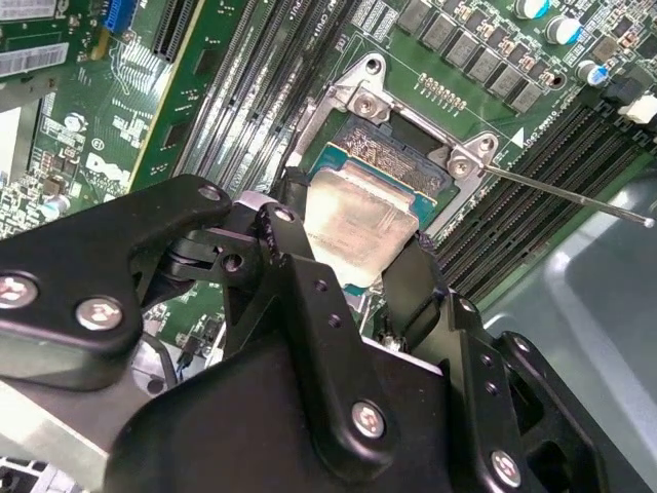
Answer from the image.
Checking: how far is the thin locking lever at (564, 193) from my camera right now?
about 12.5 cm
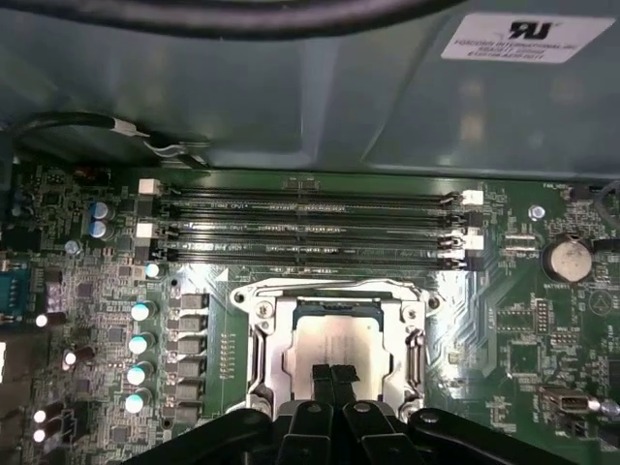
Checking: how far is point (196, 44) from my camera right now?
about 9.4 cm
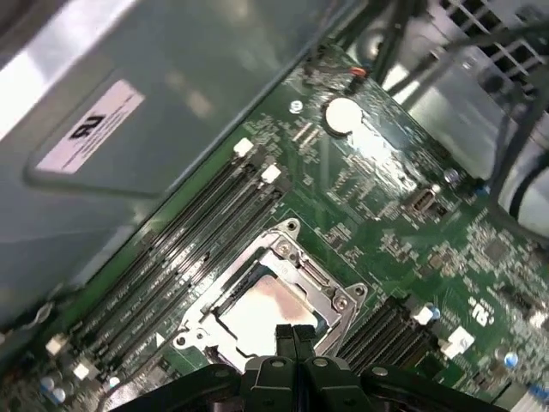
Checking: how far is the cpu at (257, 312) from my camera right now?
about 19.3 cm
